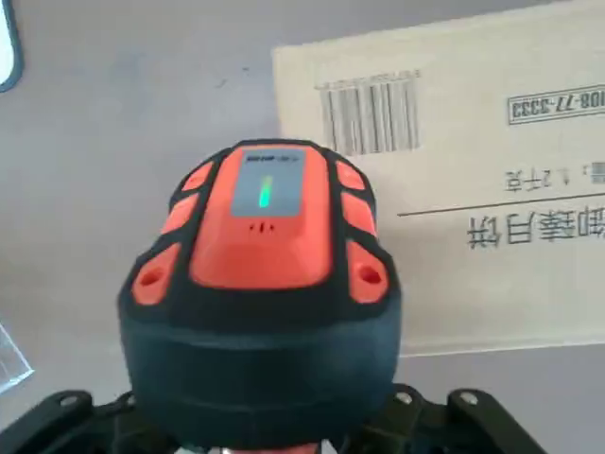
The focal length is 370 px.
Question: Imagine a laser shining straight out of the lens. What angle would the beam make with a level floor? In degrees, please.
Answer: 79 degrees

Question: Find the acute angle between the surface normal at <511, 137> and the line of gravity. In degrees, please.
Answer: 1 degree

